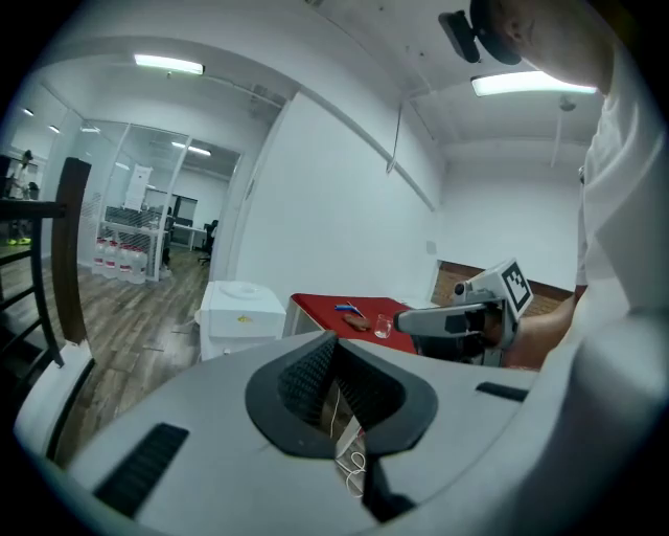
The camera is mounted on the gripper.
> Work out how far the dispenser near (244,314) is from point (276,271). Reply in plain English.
roughly 0.52 m
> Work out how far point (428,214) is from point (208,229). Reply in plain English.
roughly 4.51 m
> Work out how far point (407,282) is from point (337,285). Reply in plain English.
roughly 1.19 m
